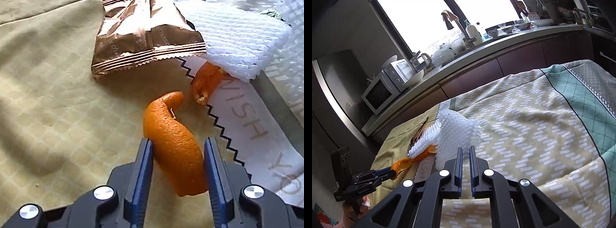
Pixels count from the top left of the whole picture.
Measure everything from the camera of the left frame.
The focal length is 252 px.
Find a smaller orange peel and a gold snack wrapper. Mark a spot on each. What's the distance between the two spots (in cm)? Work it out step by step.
Smaller orange peel: at (204, 79), depth ≈ 18.2 cm
Gold snack wrapper: at (139, 30), depth ≈ 19.2 cm
Offset in the image plane ≈ 6.2 cm
Depth offset = 19.2 - 18.2 = 1.0 cm
Distance = √(offset in the image plane² + depth offset²) = √(6.2² + 1.0²) = 6.3 cm
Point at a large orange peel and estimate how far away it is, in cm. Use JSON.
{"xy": [175, 145], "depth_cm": 11.8}
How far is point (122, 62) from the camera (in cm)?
18.2
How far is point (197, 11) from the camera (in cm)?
21.2
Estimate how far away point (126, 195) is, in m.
0.079
